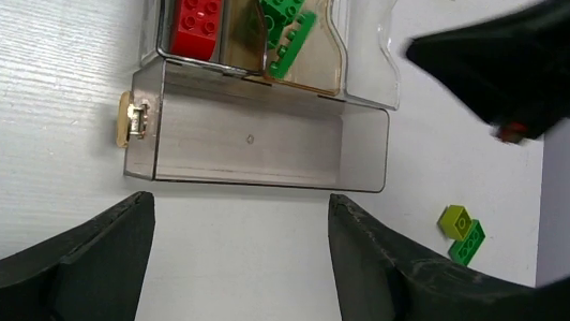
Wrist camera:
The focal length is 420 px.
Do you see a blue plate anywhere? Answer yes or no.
No.
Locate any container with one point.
(263, 151)
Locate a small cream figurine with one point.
I can't spot any small cream figurine.
